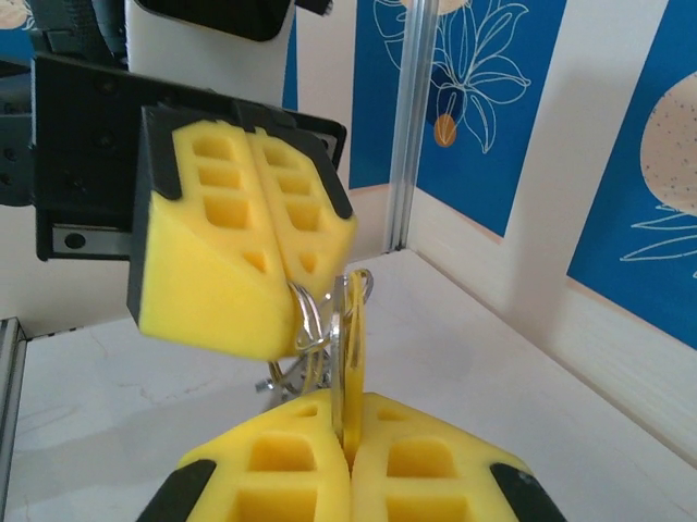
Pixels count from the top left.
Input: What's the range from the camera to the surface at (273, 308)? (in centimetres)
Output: 8.4 cm
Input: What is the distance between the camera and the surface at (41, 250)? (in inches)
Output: 5.4 in
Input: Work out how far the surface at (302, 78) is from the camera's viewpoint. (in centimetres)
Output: 71.4 cm
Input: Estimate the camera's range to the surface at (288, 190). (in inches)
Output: 4.5 in
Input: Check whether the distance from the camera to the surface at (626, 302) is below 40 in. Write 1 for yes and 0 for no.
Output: 1
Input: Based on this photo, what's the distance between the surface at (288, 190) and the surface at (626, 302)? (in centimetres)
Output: 58.7 cm
